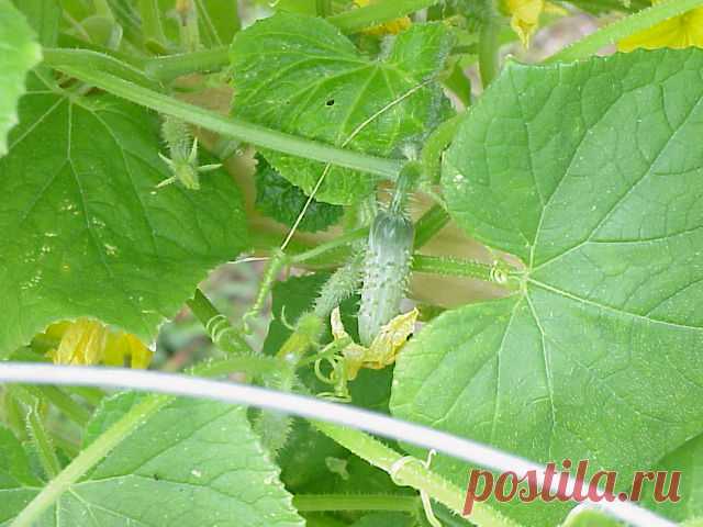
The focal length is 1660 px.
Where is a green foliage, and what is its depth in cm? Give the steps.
Location: (338, 94)
Opposite edges: (233, 79), (446, 110)
Apparent size = √((446 − 233)² + (110 − 79)²) = 215 px
True size ≈ 8.5 cm
Distance from the camera = focal length × true size / apparent size = 1660 × 8.5 / 215 = 65.6 cm
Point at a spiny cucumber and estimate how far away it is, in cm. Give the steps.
Location: (387, 261)
Opposite edges: (369, 345), (409, 165)
Apparent size = √((409 − 369)² + (345 − 165)²) = 184 px
True size ≈ 6.9 cm
Distance from the camera = focal length × true size / apparent size = 1660 × 6.9 / 184 = 62.2 cm
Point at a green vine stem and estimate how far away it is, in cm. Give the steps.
Location: (231, 124)
Opposite edges: (46, 62), (395, 177)
Apparent size = √((395 − 46)² + (177 − 62)²) = 367 px
True size ≈ 14.1 cm
Distance from the camera = focal length × true size / apparent size = 1660 × 14.1 / 367 = 63.8 cm
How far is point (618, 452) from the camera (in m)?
0.613
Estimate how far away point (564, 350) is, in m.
0.603
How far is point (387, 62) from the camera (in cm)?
66.1
